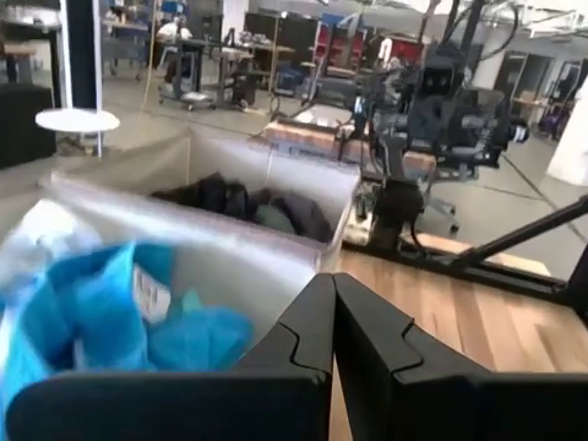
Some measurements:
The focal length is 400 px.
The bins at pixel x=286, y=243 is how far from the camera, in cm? about 34 cm
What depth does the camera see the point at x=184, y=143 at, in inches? about 25 in
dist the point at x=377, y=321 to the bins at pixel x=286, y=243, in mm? about 263 mm
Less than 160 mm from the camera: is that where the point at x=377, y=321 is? yes
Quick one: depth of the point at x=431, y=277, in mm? about 768 mm
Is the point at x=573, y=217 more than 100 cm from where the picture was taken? no
